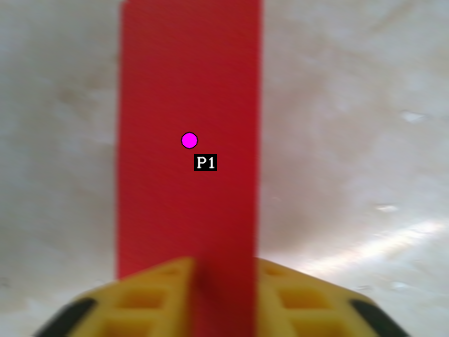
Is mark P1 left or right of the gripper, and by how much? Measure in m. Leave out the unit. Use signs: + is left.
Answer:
0.012
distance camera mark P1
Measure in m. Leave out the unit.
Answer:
0.103
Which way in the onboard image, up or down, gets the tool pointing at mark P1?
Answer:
up
